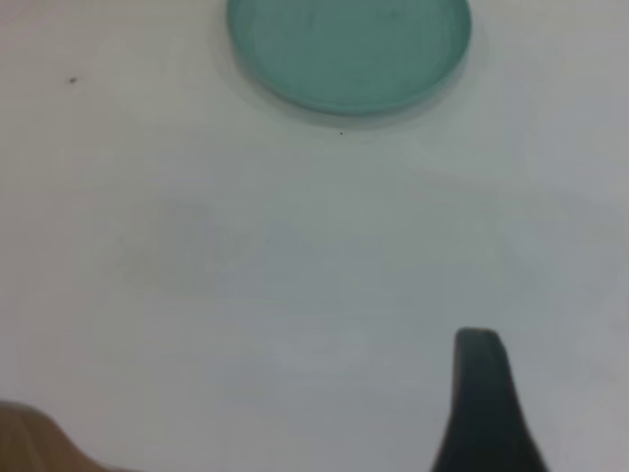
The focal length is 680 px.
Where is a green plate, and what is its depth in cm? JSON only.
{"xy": [348, 24], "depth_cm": 58.1}
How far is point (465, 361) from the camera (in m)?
0.112
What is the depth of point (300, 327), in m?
0.446
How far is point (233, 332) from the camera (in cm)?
44.1
